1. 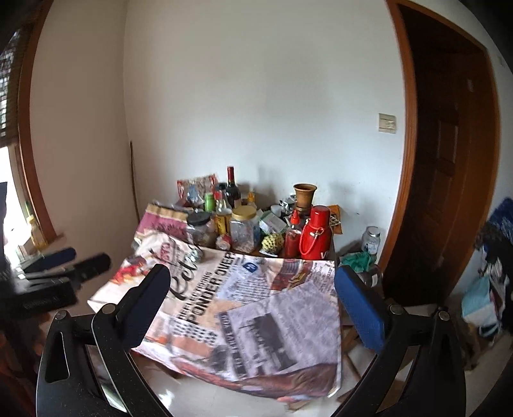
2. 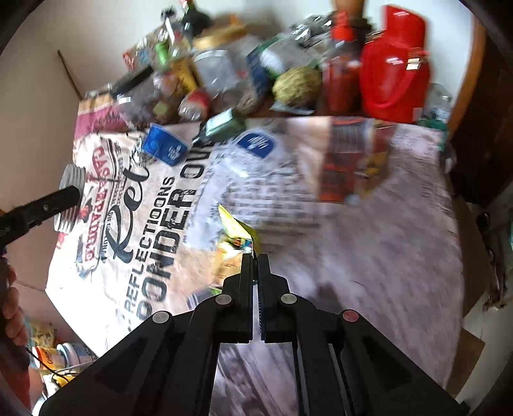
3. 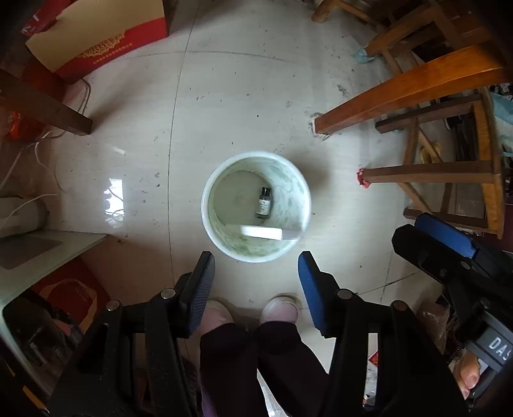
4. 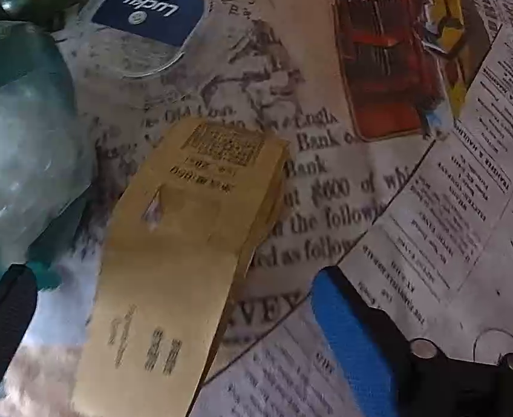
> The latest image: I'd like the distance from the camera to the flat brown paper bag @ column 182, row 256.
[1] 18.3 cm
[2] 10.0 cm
[2] 10.0 cm
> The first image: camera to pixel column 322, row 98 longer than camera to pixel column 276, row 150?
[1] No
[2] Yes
[1] No
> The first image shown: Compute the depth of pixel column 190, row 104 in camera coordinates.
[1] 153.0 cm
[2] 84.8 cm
[2] 84.8 cm
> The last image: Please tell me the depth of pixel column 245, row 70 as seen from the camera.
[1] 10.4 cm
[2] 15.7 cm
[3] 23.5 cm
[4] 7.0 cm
[2] 15.7 cm
